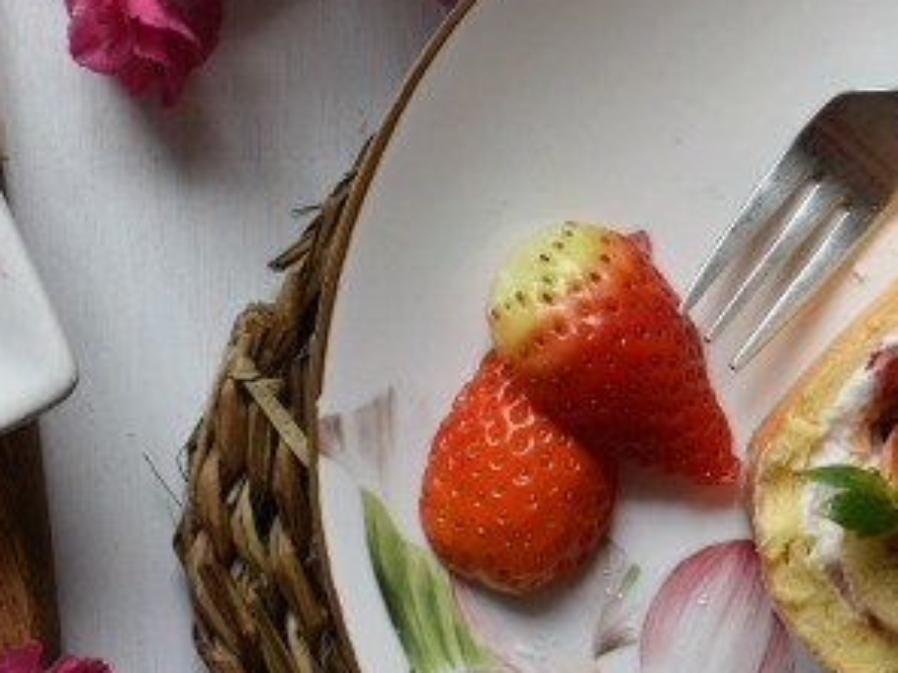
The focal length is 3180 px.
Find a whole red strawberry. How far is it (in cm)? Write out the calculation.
Pixel: (611, 350)
Edges: (523, 244), (723, 483)
Apparent size = sqrt((723 - 523)**2 + (483 - 244)**2) = 312 px
Actual size ~ 4.7 cm
Distance = focal length * actual size / apparent size = 3180 * 4.7 / 312 = 47.9 cm
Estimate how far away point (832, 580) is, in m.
0.475
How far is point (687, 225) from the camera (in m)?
0.496
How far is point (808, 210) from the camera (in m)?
0.491
